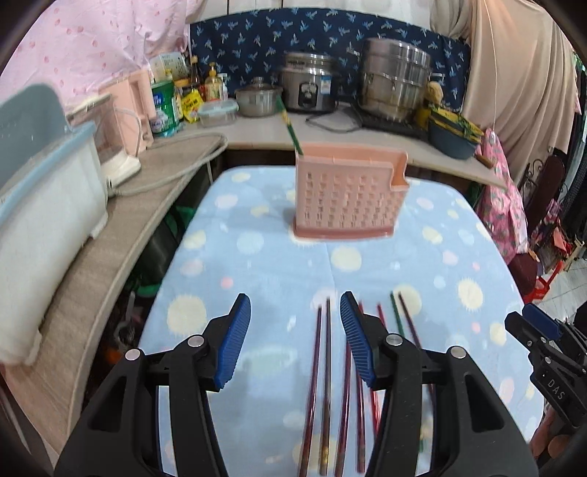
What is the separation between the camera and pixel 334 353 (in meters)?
0.248

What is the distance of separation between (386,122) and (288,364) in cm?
81.2

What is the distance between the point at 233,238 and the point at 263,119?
1.928 feet

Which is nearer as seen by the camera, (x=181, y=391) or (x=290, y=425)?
(x=181, y=391)

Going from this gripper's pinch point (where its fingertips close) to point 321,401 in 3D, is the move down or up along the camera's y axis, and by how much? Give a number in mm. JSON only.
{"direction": "down", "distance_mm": 151}

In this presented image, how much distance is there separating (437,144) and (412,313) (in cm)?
70.8

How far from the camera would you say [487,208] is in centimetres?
70.0

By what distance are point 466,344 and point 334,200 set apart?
30.9 cm

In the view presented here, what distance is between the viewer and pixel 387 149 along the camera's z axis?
1.096 ft

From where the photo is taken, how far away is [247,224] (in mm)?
405

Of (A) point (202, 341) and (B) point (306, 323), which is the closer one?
(A) point (202, 341)

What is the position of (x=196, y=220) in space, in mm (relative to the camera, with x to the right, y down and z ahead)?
(-189, -34, 410)

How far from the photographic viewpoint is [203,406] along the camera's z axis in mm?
47

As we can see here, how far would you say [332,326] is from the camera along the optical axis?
27.4cm

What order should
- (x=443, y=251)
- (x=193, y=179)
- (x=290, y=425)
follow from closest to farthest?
1. (x=290, y=425)
2. (x=443, y=251)
3. (x=193, y=179)

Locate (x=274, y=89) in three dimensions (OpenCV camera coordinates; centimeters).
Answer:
(-7.5, -56.0, 71.5)

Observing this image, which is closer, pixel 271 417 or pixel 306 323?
pixel 271 417

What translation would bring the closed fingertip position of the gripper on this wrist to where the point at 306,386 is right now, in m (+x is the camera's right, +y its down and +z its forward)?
(0.015, 0.136, 0.088)

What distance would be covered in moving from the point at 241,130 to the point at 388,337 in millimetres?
733

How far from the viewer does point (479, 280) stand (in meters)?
0.313

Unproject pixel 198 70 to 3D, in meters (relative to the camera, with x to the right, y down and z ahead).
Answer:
(-0.438, -0.765, 0.754)

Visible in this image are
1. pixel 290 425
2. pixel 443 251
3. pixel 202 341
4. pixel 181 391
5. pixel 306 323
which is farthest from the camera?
pixel 443 251

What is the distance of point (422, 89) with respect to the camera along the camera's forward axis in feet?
1.964

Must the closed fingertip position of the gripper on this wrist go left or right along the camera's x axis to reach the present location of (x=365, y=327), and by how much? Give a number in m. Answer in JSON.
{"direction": "right", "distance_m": 0.029}

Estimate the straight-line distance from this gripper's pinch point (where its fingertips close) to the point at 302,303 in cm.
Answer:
17.6

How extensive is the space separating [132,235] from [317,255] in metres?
0.301

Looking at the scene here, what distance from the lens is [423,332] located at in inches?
10.21
